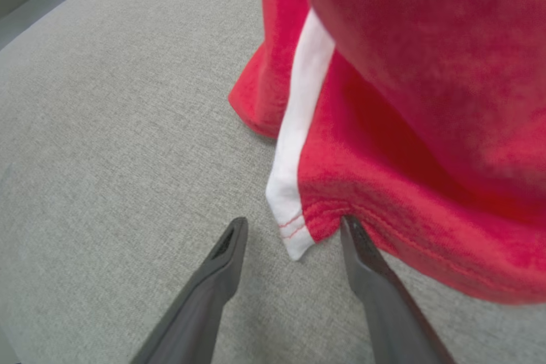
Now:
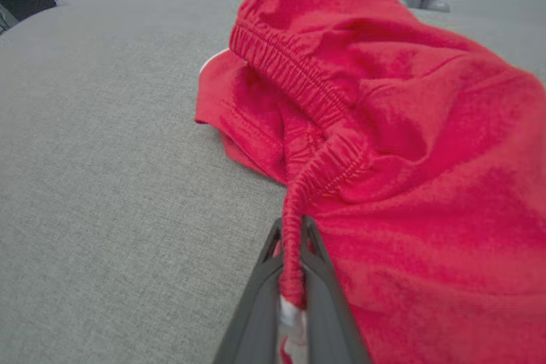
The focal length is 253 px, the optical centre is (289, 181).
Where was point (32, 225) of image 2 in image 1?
[200, 113]
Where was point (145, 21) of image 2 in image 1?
out of view
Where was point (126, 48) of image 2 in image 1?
out of view
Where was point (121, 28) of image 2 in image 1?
out of view
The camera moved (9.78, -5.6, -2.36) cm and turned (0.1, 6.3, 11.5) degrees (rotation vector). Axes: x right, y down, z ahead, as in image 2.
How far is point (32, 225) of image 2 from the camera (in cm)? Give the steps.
In image 1: (200, 113)
Lens distortion: too large to triangulate
Estimated depth ≈ 16.2 cm
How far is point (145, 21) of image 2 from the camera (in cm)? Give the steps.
In image 1: out of view, so can't triangulate
Estimated depth ≈ 29.0 cm
